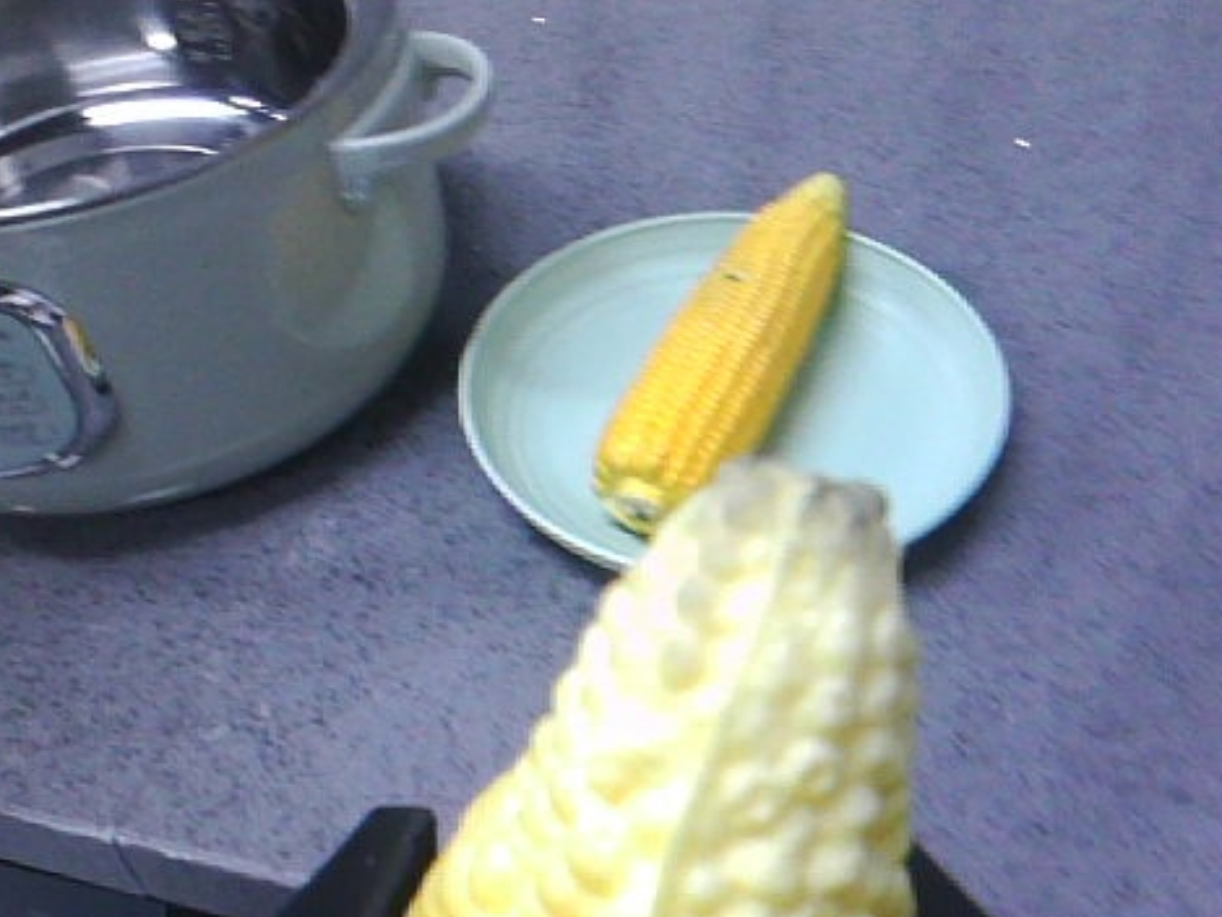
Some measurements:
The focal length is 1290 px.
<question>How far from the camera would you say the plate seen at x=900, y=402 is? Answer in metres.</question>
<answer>Approximately 0.482 metres.</answer>
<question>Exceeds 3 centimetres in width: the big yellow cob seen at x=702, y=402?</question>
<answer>yes</answer>
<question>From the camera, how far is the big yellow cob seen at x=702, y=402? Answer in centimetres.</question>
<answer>Around 45.1 centimetres.</answer>
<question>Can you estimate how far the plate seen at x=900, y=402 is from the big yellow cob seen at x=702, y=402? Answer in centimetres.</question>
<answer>Around 8.2 centimetres, point to point.</answer>
